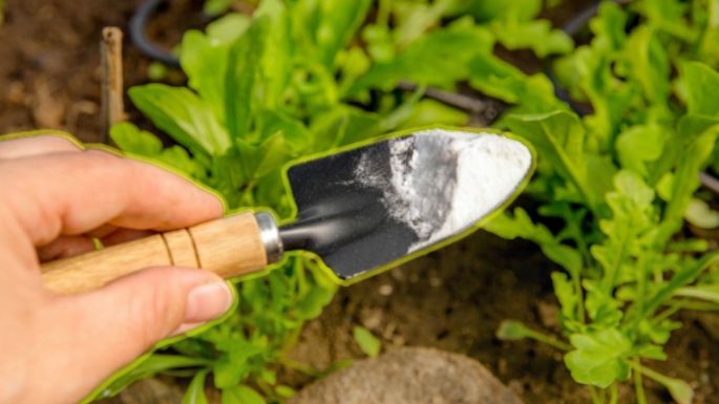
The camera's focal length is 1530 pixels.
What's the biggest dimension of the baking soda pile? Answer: Approx. 7.0cm
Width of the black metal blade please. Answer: Approx. 4.8cm
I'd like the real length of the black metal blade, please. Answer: Approx. 10.8cm
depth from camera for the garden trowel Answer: Approx. 62.3cm
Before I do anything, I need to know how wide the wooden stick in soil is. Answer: Approx. 0.9cm
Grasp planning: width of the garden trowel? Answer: Approx. 5.1cm
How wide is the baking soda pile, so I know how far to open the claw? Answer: Approx. 4.3cm
